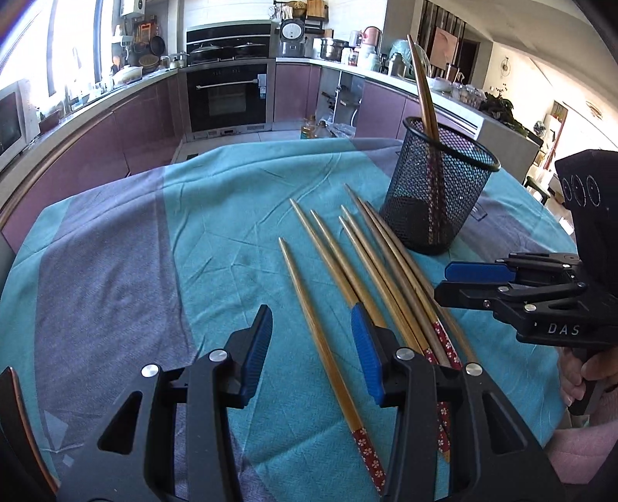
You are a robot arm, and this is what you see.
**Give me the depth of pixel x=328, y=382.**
about 0.12 meters

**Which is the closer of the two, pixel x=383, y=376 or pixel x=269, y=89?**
pixel x=383, y=376

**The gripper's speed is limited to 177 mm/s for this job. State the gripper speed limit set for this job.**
177 mm/s

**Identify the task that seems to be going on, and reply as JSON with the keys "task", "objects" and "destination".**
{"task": "putting chopsticks into a cup", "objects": "wooden chopsticks", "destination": "black mesh cup"}

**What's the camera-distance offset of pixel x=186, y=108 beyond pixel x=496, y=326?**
about 1.66 meters

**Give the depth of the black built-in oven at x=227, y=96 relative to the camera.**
about 1.89 meters

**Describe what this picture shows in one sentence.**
A gripper with black fingers is over a table with a blue and purple cloth, where several wooden chopsticks lie near a black mesh cup, with another hand-held gripper at the right and a kitchen in the background.

